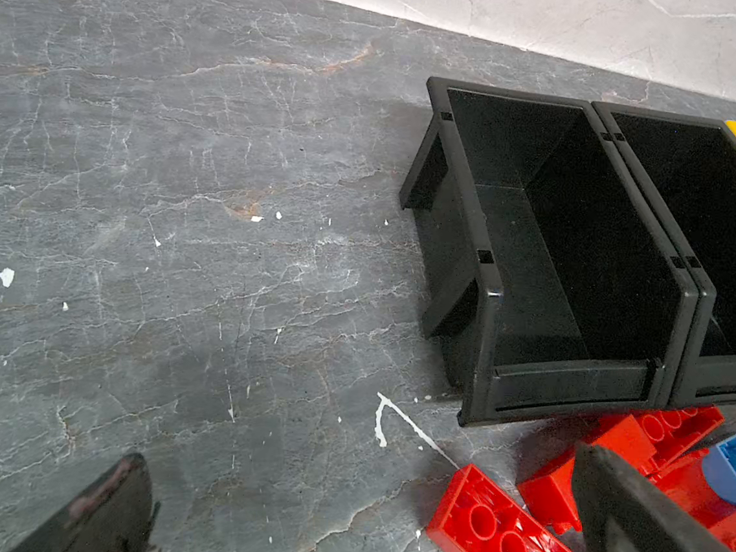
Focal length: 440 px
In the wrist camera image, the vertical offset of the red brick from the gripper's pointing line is 0.118 m down.
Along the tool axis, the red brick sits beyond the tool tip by 0.056 m.
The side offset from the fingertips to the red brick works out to 0.065 m right.
